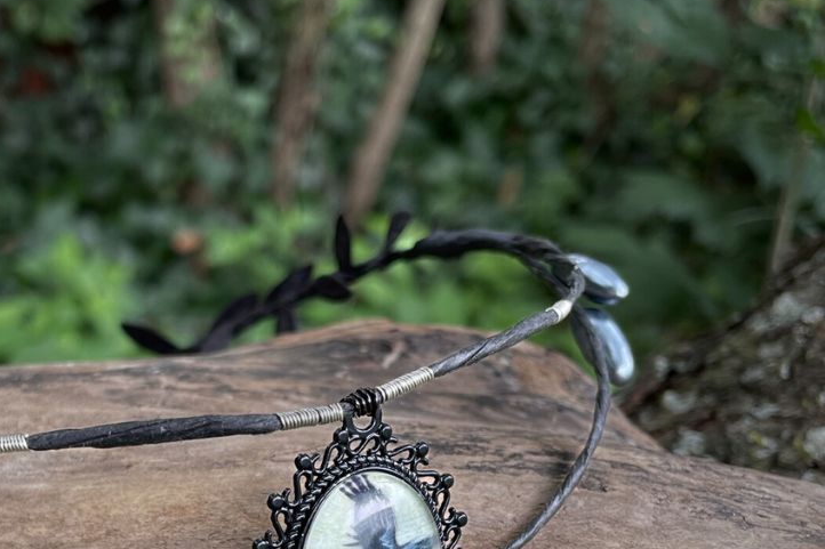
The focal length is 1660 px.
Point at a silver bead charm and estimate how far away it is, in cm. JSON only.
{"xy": [610, 345], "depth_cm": 36.4}
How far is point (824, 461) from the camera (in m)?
0.374
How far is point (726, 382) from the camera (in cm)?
40.4
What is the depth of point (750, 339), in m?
0.411
